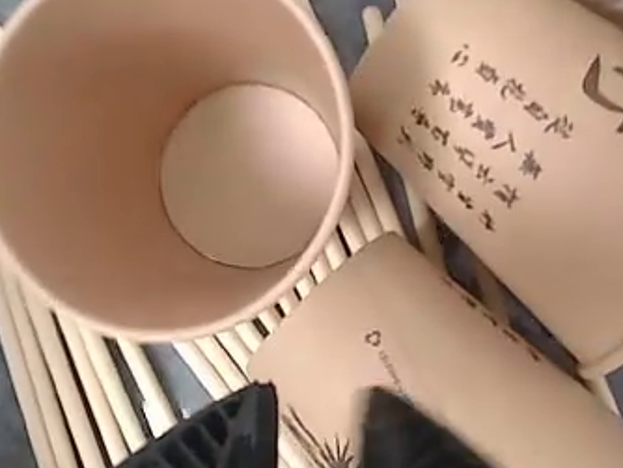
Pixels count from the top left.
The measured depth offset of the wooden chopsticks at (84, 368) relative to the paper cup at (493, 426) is eighty millimetres.
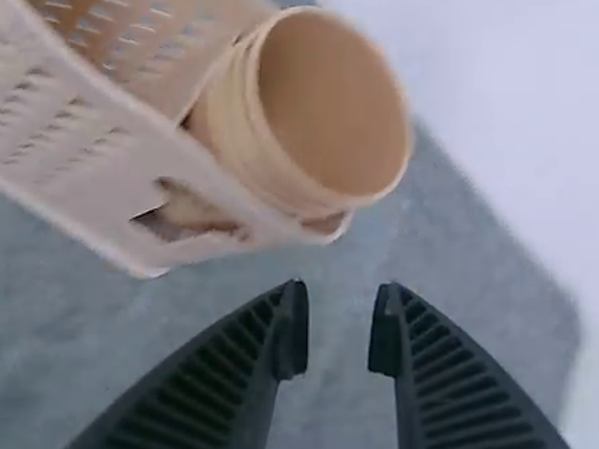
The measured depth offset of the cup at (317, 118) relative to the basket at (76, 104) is forty-one millimetres.
